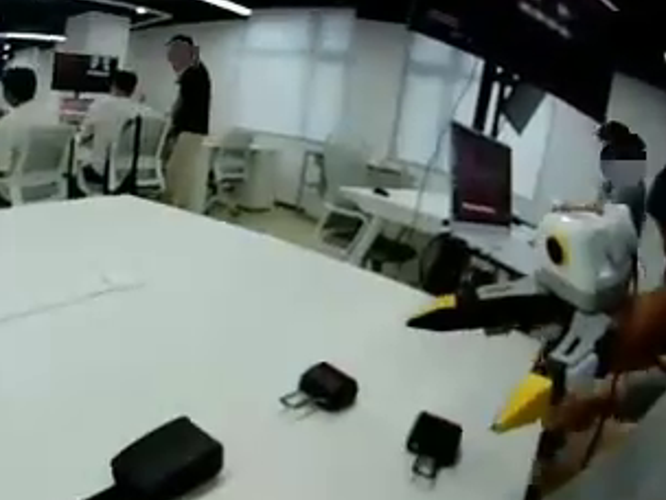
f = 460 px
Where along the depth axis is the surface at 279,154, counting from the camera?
I'd say 4768mm.
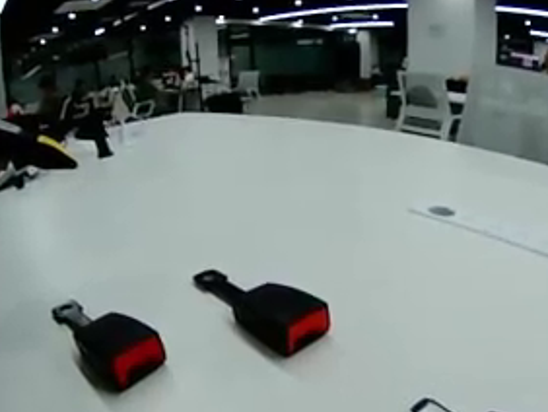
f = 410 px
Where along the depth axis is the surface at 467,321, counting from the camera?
I'd say 317mm.
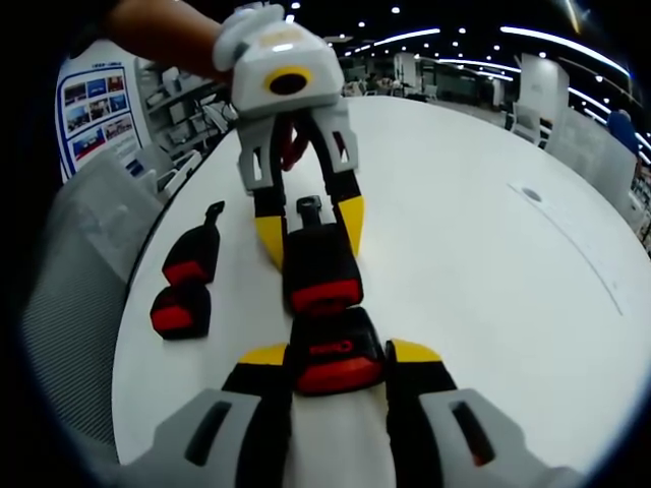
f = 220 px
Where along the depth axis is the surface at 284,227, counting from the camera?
I'd say 165mm.
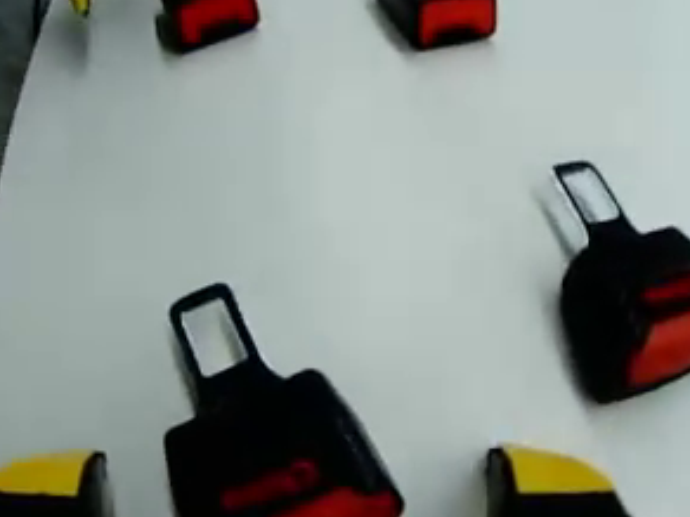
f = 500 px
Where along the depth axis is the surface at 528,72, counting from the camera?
I'd say 224mm.
